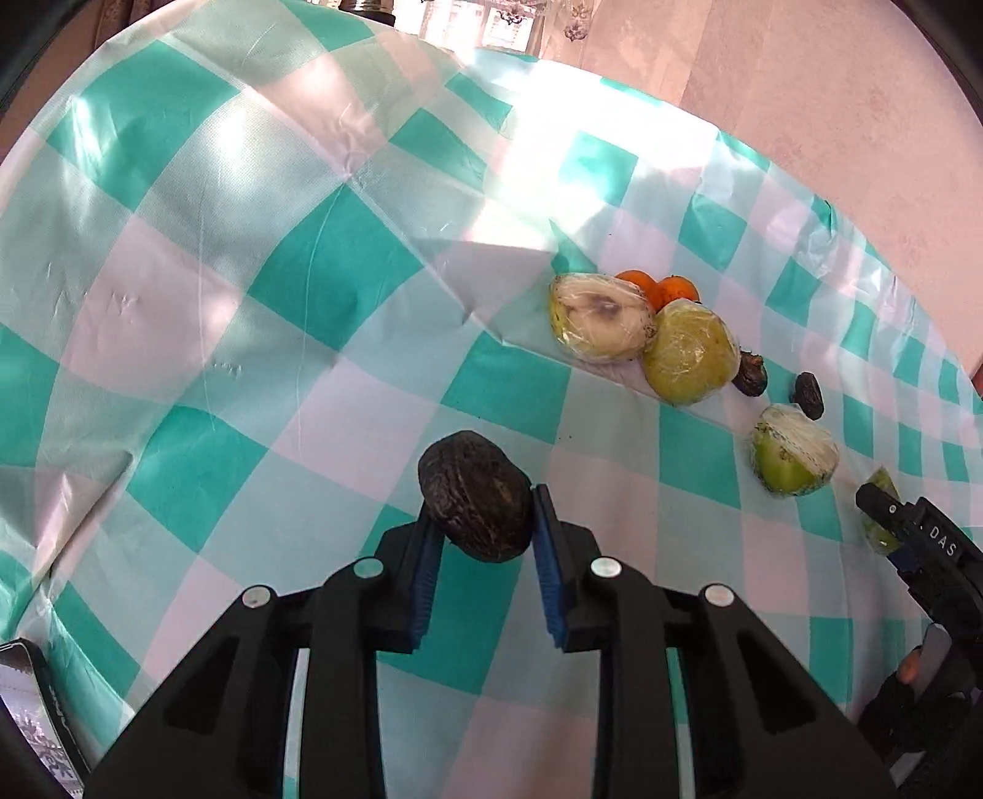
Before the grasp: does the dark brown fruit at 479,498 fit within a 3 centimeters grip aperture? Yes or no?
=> No.
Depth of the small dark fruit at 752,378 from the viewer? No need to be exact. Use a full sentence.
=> The small dark fruit at 752,378 is at a depth of 25 centimeters.
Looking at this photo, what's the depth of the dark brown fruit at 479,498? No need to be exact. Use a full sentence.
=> From the viewpoint of this photo, the dark brown fruit at 479,498 is 10 centimeters away.
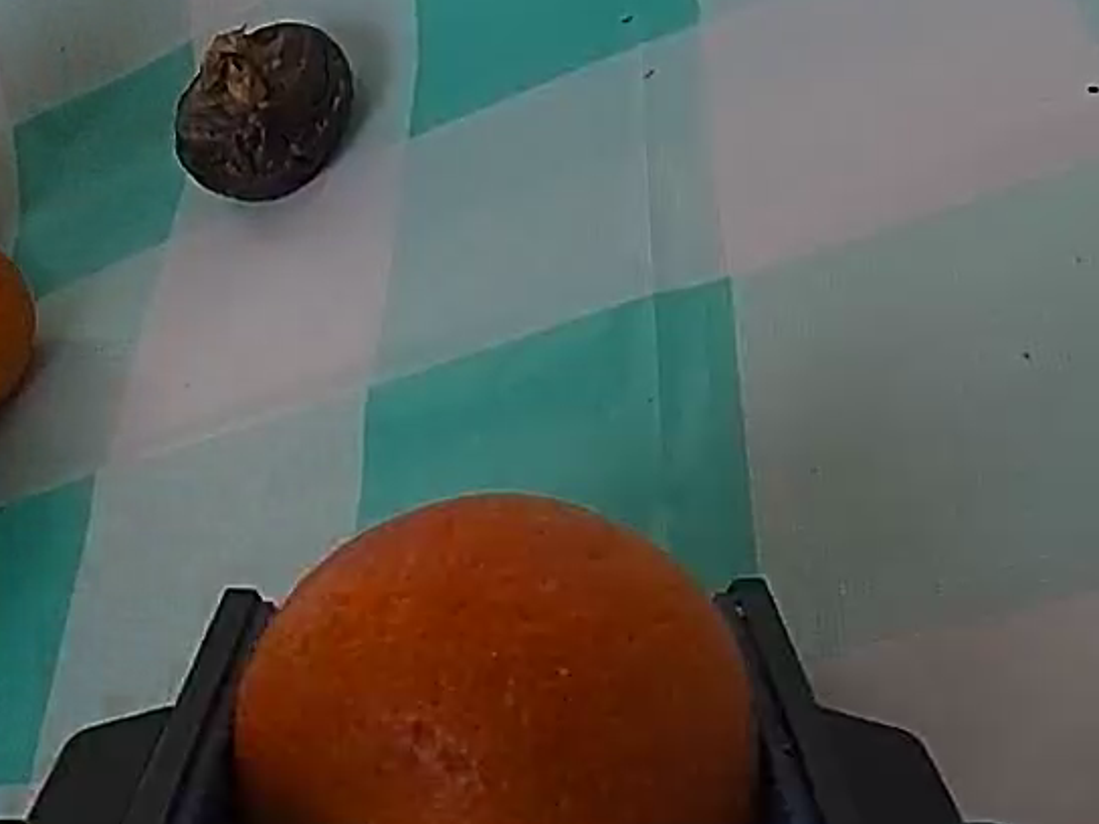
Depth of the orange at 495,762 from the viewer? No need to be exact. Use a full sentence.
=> The orange at 495,762 is at a depth of 9 centimeters.
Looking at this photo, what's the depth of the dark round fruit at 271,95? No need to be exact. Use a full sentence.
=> From the viewpoint of this photo, the dark round fruit at 271,95 is 22 centimeters away.
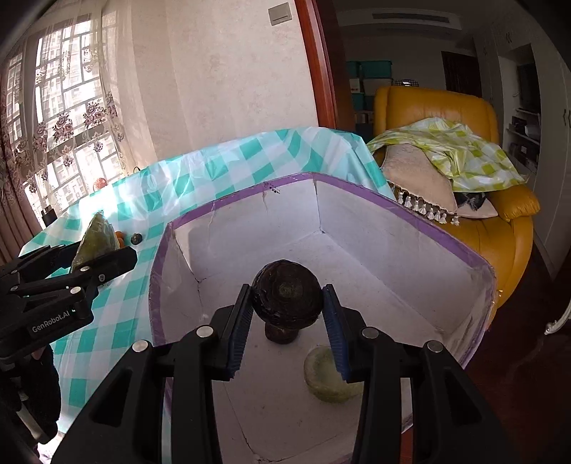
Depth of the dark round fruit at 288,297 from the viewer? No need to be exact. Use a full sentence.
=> The dark round fruit at 288,297 is at a depth of 11 centimeters.
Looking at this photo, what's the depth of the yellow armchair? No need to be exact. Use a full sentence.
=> From the viewpoint of this photo, the yellow armchair is 88 centimeters away.
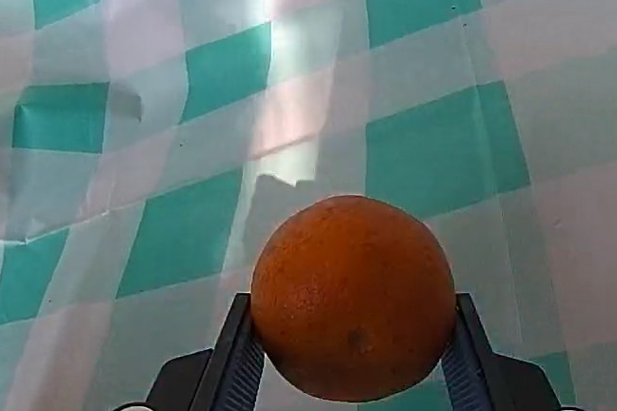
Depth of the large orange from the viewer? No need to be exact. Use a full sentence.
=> The large orange is at a depth of 10 centimeters.
